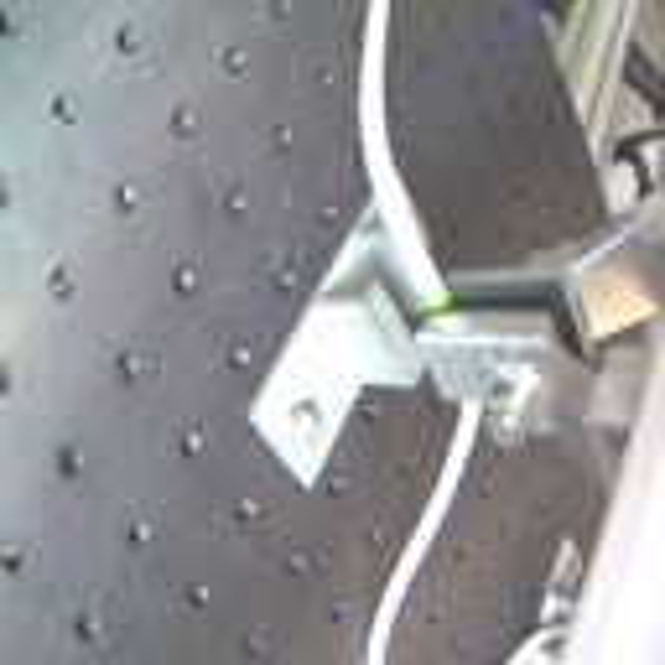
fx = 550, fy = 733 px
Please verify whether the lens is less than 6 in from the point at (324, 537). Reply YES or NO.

NO.

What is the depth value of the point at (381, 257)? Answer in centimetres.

I'd say 18.2 cm.

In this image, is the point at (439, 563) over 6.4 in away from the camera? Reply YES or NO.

YES.

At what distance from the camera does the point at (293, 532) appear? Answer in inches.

The point at (293, 532) sits about 6.8 in away.

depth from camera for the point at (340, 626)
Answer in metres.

About 0.184 m.

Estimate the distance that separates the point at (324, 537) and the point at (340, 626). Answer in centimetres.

Just about 2.7 cm.

